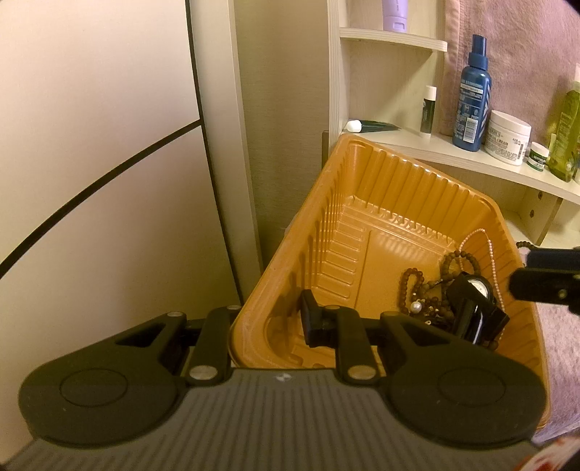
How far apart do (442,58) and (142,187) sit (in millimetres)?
455

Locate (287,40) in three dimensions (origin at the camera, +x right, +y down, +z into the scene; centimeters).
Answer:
(0.7, -28.8, 34.4)

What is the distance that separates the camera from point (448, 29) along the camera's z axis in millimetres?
240

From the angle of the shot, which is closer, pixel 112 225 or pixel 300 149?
pixel 112 225

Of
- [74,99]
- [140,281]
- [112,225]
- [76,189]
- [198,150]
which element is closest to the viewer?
[74,99]

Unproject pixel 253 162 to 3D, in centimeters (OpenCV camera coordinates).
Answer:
(-5.6, -12.3, 49.9)

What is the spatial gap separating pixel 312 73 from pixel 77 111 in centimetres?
33.3

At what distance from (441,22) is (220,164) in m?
0.438

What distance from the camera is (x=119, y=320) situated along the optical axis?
0.324 meters

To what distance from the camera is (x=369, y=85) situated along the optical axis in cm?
34.3

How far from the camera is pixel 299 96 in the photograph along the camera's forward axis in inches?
15.74

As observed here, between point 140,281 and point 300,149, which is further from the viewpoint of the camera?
point 300,149

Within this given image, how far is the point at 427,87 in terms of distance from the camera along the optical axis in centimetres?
27.5

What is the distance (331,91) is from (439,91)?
16.1 centimetres

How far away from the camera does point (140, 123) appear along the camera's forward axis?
304 mm

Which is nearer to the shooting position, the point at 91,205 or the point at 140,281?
the point at 91,205

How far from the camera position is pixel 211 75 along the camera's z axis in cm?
37.4

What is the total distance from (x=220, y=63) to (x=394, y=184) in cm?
31.3

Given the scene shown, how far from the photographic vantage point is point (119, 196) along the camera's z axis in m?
0.301

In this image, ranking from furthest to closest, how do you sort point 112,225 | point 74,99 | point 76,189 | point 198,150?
point 198,150
point 112,225
point 76,189
point 74,99

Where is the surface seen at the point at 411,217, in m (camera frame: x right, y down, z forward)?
(0.153, -0.012, 0.297)

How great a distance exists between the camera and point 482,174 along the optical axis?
1.141ft

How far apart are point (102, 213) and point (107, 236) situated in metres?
0.032
